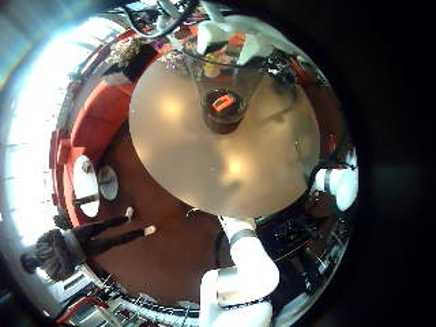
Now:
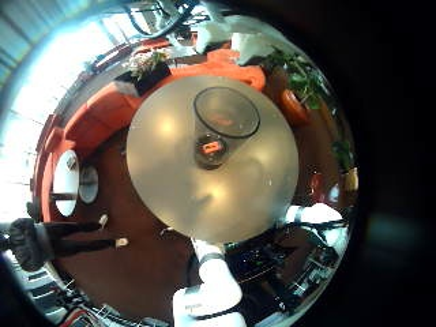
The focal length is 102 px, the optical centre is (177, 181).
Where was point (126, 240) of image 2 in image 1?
[154, 227]
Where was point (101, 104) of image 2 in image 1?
[98, 103]
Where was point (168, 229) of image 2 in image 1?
[193, 210]
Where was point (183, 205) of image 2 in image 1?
[203, 180]
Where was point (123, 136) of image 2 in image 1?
[128, 126]
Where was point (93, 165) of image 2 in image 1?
[108, 163]
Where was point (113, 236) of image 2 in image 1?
[141, 226]
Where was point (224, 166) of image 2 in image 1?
[241, 127]
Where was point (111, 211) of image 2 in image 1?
[135, 203]
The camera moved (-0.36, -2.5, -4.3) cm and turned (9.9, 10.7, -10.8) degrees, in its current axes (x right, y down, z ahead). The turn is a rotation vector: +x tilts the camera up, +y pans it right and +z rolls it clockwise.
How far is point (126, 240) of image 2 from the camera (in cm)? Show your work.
Same point in image 1: (154, 227)
Lens distortion: too large to triangulate
Depth by eye: about 116.7 cm
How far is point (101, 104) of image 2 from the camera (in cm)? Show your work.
Same point in image 1: (98, 103)
Lens distortion: too large to triangulate
Depth by eye: about 76.2 cm
